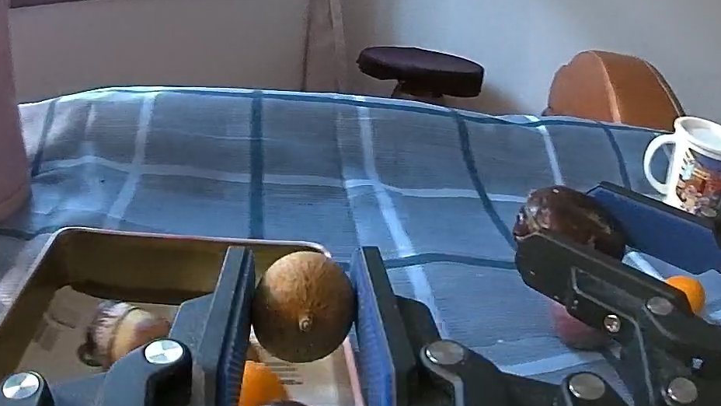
the orange at (260, 385) is the destination; in depth from the camera, the round brownish-yellow fruit at (303, 298) goes farther
Sliding the round brownish-yellow fruit at (303, 298) over to the orange at (260, 385) would move it in the image in this vertical direction: down.
